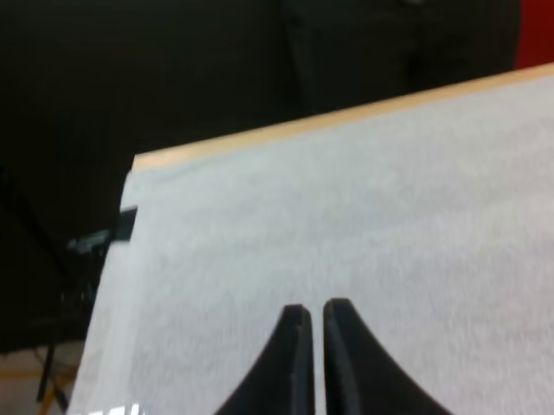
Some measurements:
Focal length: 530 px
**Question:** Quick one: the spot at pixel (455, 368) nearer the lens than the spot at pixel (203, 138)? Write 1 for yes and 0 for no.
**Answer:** 1

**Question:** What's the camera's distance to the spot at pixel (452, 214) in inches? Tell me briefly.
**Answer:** Around 23.4 inches.

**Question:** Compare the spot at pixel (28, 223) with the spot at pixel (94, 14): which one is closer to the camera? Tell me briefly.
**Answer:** Looks like the spot at pixel (94, 14).

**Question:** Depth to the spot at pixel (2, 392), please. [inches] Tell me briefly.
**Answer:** The camera is 62.5 inches from the spot at pixel (2, 392).

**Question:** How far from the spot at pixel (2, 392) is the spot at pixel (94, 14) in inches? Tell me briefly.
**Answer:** I'd say 48.0 inches.

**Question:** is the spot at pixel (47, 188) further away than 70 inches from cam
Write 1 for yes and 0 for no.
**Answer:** 0

